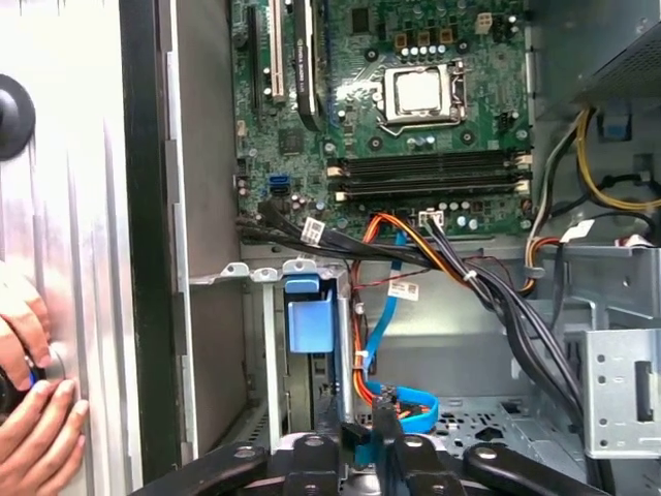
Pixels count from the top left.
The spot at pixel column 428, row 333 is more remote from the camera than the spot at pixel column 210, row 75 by 5.2 centimeters.
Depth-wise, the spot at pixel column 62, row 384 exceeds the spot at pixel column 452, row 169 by 5.7 centimeters.
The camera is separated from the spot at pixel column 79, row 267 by 39.2 centimeters.
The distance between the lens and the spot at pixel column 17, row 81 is 39.4 centimeters.
